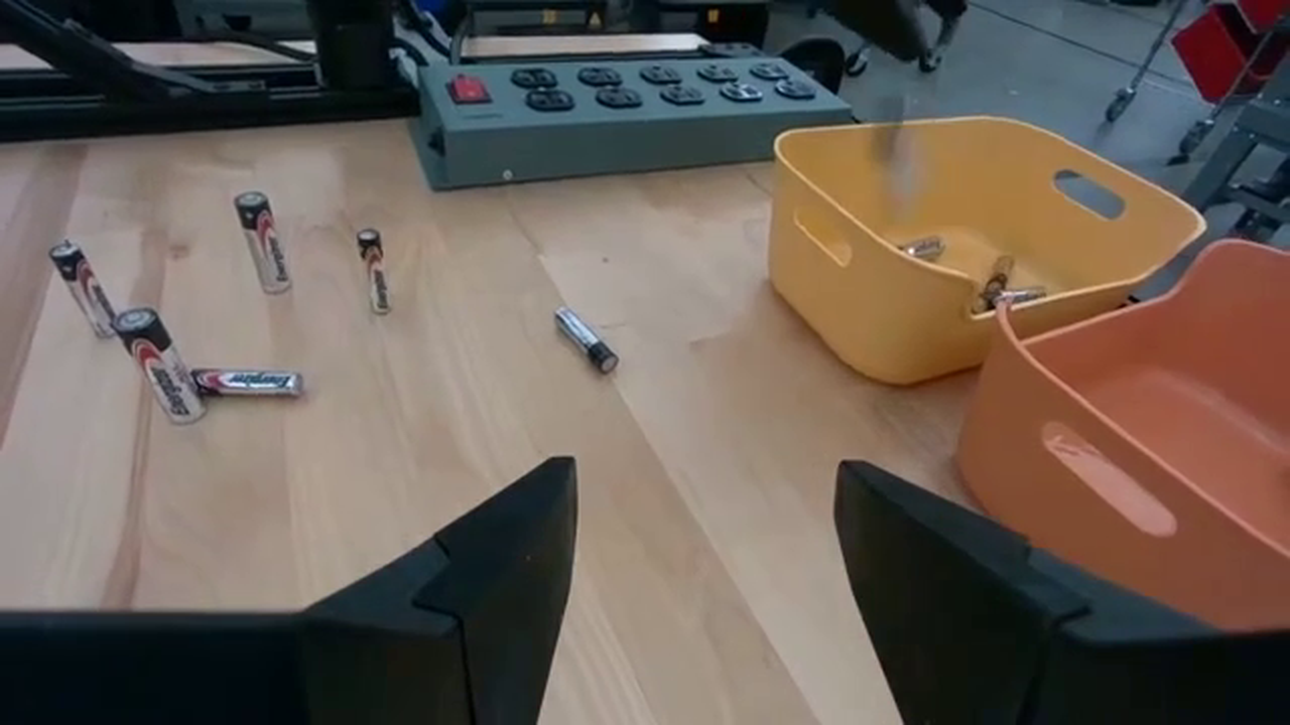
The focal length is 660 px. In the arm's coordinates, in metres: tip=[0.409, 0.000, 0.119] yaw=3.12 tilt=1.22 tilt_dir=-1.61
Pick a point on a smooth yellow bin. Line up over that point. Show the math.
Smooth yellow bin: pixel (883, 303)
Going straight down, the gripper lands: below the image
Error right in the image ≈ 0.096 m
Error up in the image ≈ 0.165 m
Image right, in the arm's axes = (cos(yaw), sin(yaw)) = (cos(3.12), sin(3.12)) = (-1.000, 0.022)
Image up, in the arm's axes = (-sin(yaw), cos(yaw)) = (-0.022, -1.000)
Move = error right * image right + error up * image up = 0.096 * (-1.000, 0.022) + 0.165 * (-0.022, -1.000) = (-0.100, -0.163) m
New position = tip + move = (0.409, 0.000) + (-0.100, -0.163) = (0.309, -0.163) m
Distance to move = sqrt((-0.100)^2 + (-0.163)^2) = 0.191 m
Lined up to begin with (within 0.02 m)? 0.191 >= 0.02, so no
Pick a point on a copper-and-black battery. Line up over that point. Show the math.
Copper-and-black battery: pixel (252, 202)
Going straight down, the gripper lands: below the image
Error right in the image ≈ -0.186 m
Error up in the image ≈ 0.200 m
Image right, in the arm's axes = (cos(yaw), sin(yaw)) = (cos(3.12), sin(3.12)) = (-1.000, 0.022)
Image up, in the arm's axes = (-sin(yaw), cos(yaw)) = (-0.022, -1.000)
Move = error right * image right + error up * image up = -0.186 * (-1.000, 0.022) + 0.200 * (-0.022, -1.000) = (0.182, -0.204) m
New position = tip + move = (0.409, 0.000) + (0.182, -0.204) = (0.591, -0.204) m
Distance to move = sqrt(0.182^2 + (-0.204)^2) = 0.273 m
Lined up to begin with (within 0.02 m)? 0.273 >= 0.02, so no
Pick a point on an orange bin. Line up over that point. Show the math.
Orange bin: pixel (1131, 510)
Going straight down, the gripper lands: below the image
Error right in the image ≈ 0.148 m
Error up in the image ≈ 0.056 m
Image right, in the arm's axes = (cos(yaw), sin(yaw)) = (cos(3.12), sin(3.12)) = (-1.000, 0.022)
Image up, in the arm's axes = (-sin(yaw), cos(yaw)) = (-0.022, -1.000)
Move = error right * image right + error up * image up = 0.148 * (-1.000, 0.022) + 0.056 * (-0.022, -1.000) = (-0.149, -0.053) m
New position = tip + move = (0.409, 0.000) + (-0.149, -0.053) = (0.260, -0.053) m
Distance to move = sqrt((-0.149)^2 + (-0.053)^2) = 0.158 m
Lined up to begin with (within 0.02 m)? 0.158 >= 0.02, so no
